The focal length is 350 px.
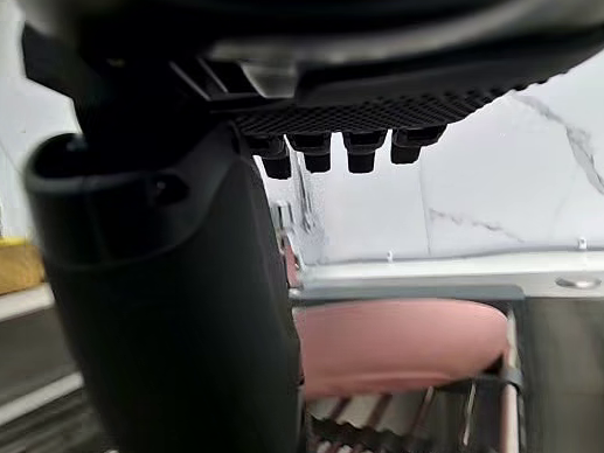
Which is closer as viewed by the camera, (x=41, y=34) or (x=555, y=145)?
(x=41, y=34)

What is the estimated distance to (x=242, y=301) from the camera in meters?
0.06

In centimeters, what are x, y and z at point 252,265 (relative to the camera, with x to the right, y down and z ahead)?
(-0.9, 0.7, 6.3)

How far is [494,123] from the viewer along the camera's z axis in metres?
0.38

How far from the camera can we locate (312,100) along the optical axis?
0.06 meters

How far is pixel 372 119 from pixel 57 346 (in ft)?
2.30

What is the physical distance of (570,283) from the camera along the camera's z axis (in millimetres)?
261

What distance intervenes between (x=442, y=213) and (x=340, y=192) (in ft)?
0.46

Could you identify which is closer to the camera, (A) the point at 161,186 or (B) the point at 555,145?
(A) the point at 161,186

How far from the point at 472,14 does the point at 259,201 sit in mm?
44

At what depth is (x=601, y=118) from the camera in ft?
1.09

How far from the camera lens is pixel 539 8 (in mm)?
42

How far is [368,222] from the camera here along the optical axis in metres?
0.48

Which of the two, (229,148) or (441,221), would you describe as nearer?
(229,148)

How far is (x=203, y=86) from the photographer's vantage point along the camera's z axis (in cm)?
5.7

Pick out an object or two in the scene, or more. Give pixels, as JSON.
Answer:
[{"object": "pink cup", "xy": [401, 345]}]

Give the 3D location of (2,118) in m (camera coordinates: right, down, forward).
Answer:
(-0.766, -0.278, 0.973)

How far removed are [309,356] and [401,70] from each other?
0.20 meters
